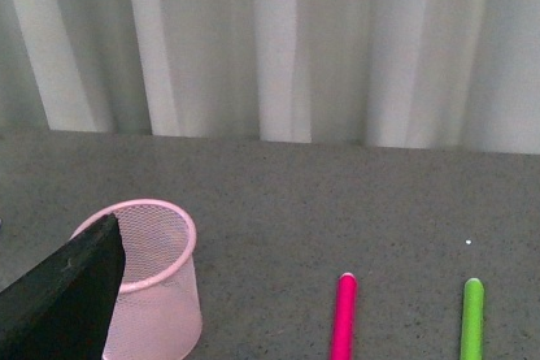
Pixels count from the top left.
Would sliding the green pen near (473, 291) leftward in the image start closing the horizontal gap to the pink pen near (345, 291)?
yes
If the image were rotated 90 degrees clockwise, would the pink pen near (345, 291) be above or below the green pen near (473, 291)?
above
